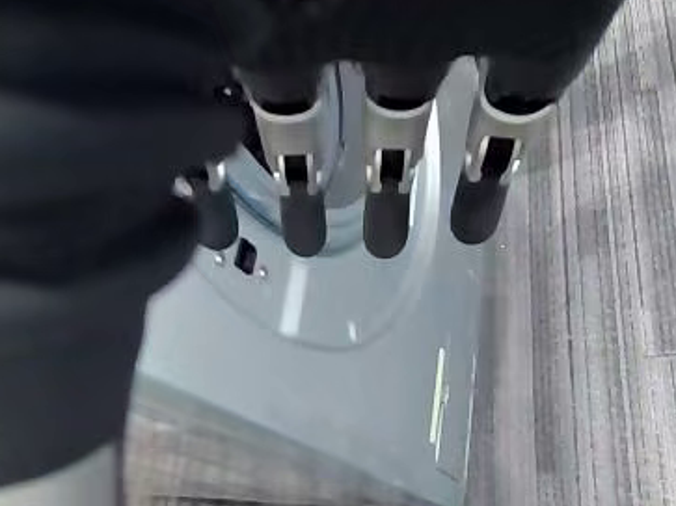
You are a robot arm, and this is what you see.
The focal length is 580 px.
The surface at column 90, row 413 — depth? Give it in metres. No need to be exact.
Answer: It's 0.07 m away.
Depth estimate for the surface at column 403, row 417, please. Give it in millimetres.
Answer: 436 mm.
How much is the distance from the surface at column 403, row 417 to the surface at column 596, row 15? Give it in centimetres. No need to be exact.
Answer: It comes to 39 cm.
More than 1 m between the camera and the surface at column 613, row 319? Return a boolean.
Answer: False
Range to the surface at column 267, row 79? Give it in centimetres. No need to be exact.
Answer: It's roughly 13 cm from the lens.
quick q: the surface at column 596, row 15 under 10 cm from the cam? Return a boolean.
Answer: True
